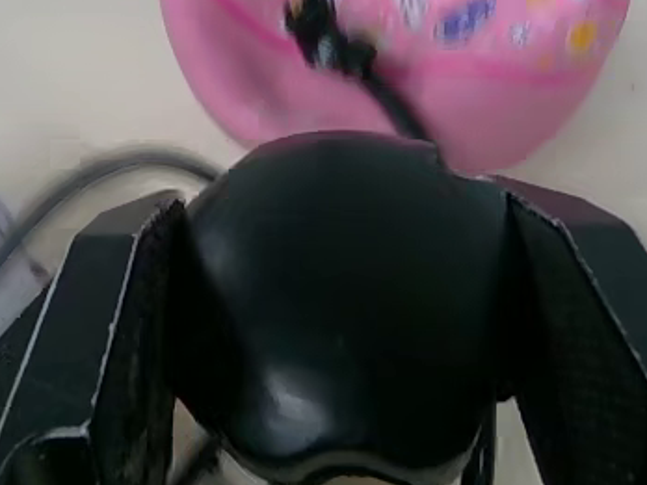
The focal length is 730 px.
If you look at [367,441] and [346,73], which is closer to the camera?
[367,441]

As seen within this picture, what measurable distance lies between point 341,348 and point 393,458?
0.011 m

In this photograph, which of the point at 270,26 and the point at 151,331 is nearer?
the point at 151,331

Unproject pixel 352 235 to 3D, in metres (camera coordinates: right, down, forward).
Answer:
(0.003, -0.001, 0.080)

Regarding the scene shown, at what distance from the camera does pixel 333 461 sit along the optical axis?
73mm

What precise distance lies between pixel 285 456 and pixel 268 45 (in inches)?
8.37

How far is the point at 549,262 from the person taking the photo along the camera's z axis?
3.17 inches

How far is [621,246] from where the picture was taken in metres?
0.075

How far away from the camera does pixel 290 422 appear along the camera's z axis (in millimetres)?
73

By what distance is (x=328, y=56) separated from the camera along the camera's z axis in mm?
250

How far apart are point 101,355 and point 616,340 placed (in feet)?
0.148

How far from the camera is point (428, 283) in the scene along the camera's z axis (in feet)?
0.259

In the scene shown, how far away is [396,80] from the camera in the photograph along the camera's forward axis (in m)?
0.253

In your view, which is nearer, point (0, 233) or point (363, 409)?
point (363, 409)

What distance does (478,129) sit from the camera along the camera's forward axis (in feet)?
0.798

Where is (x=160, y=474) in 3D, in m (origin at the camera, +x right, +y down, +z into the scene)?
(-0.018, 0.025, 0.081)

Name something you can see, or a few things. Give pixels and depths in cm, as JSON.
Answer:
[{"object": "black handle", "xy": [341, 318], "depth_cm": 7.6}]

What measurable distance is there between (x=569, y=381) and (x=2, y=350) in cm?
5.5
